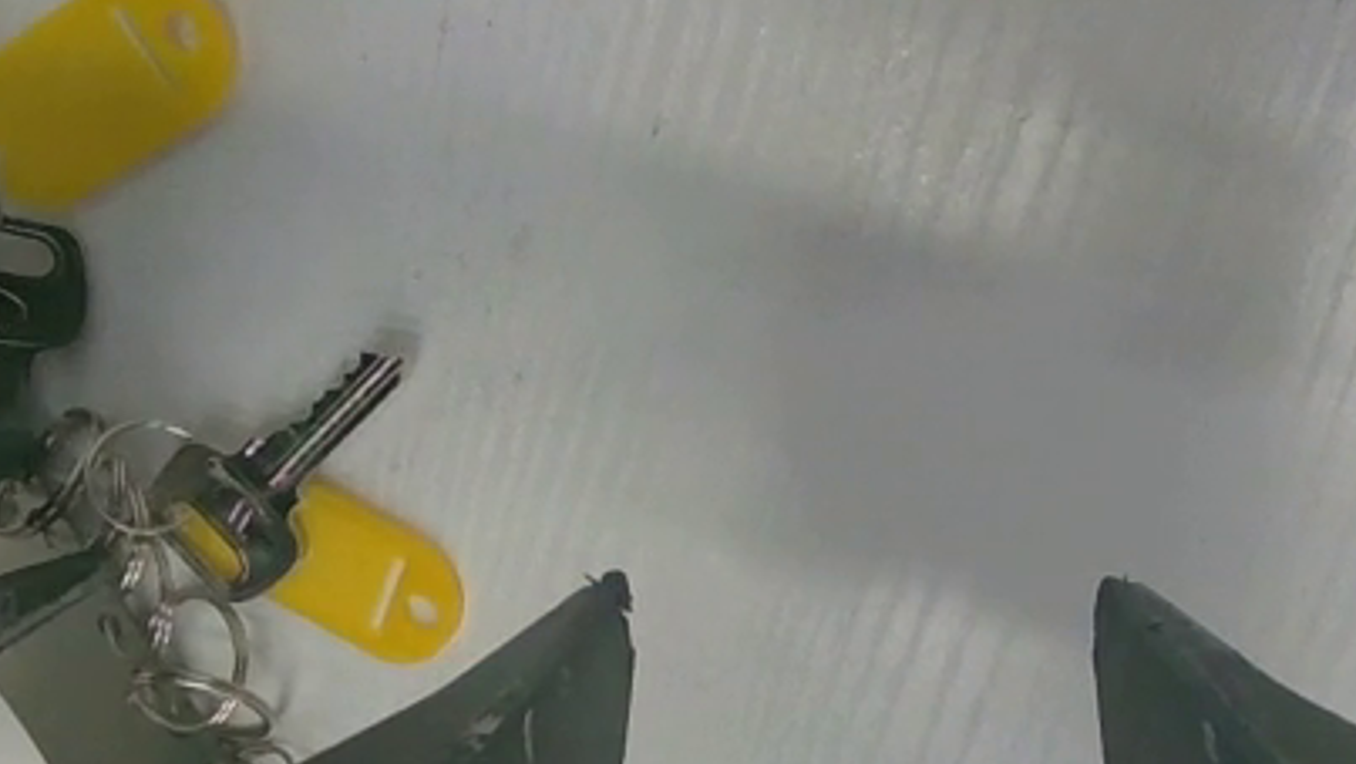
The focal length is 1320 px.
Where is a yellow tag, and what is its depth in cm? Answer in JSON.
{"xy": [109, 79], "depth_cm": 18.7}
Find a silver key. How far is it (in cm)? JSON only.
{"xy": [230, 493], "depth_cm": 19.6}
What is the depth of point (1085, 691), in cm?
18.6
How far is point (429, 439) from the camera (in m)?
0.19
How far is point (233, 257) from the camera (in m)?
0.19
